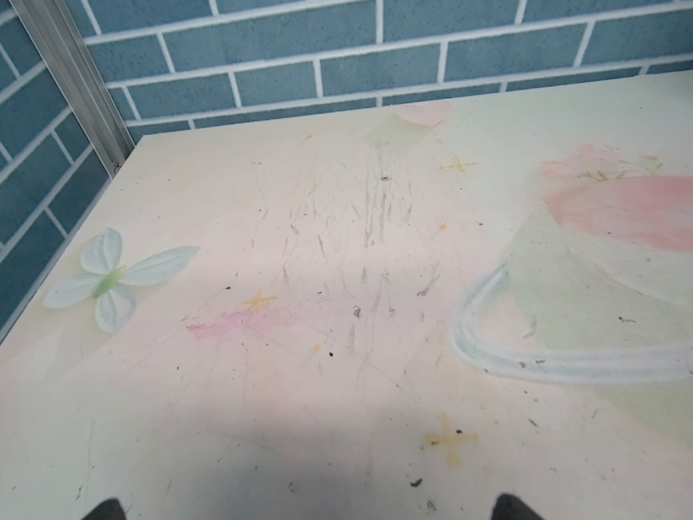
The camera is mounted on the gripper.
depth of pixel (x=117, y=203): 0.342 m
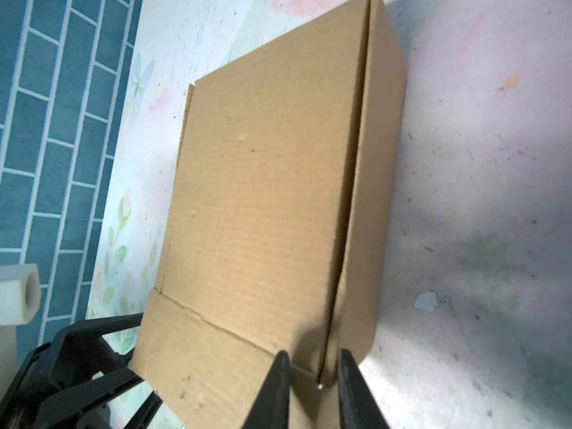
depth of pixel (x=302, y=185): 0.106 m
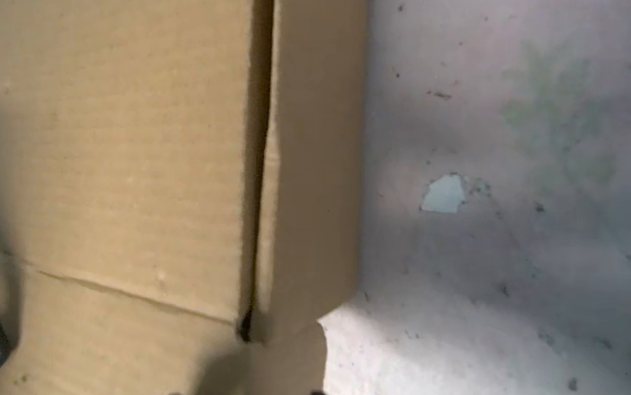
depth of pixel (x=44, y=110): 0.128 m
